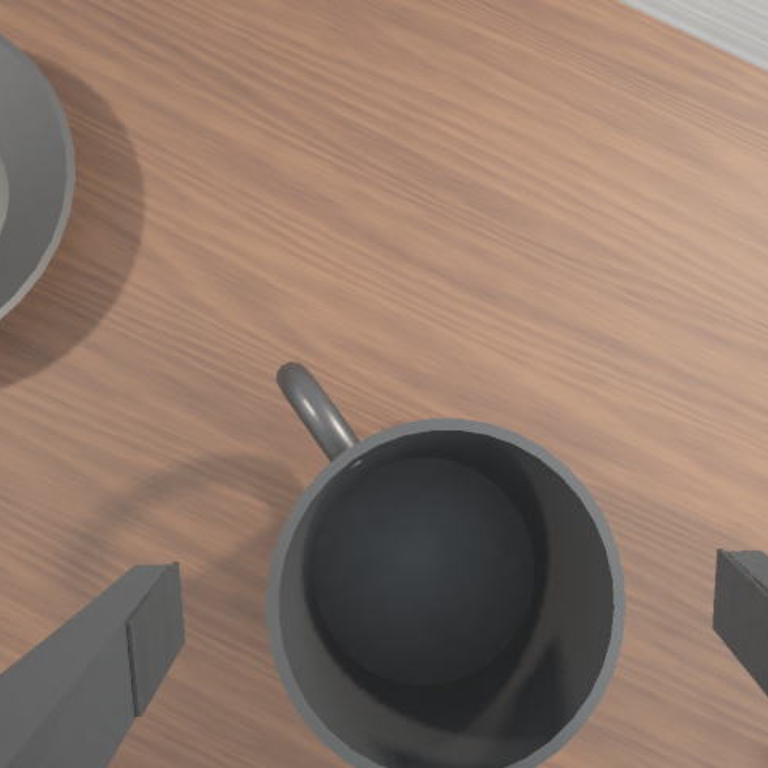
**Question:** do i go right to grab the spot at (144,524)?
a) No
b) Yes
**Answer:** a

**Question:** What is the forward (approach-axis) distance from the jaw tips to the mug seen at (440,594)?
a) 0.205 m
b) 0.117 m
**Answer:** b

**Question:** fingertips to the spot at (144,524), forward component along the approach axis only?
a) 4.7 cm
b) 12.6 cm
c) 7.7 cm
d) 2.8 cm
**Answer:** b

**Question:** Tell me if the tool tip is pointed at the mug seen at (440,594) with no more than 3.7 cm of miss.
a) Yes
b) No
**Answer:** b

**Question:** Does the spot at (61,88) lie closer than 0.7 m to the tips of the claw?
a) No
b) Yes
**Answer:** b

